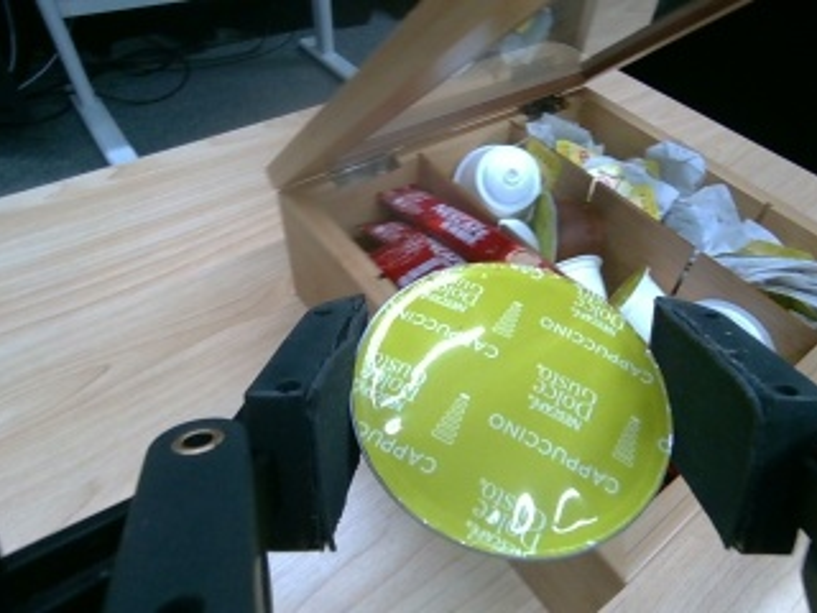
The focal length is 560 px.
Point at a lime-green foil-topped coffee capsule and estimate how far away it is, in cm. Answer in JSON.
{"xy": [511, 422], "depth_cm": 7.5}
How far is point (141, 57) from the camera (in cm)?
178.8
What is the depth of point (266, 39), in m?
1.97
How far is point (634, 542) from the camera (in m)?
0.17
